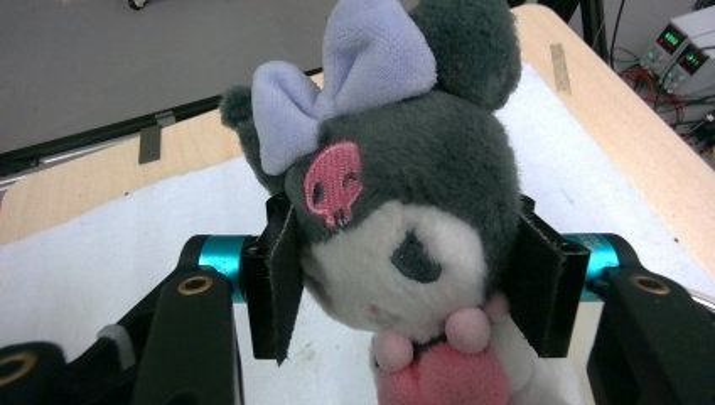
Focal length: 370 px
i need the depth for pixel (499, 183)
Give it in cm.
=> 6.4
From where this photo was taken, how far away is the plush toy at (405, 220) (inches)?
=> 2.4
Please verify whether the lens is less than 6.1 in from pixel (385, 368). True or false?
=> true
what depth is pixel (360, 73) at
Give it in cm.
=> 6.5
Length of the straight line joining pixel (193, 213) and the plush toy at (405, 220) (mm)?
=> 282
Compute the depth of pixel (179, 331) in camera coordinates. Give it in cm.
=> 5.4
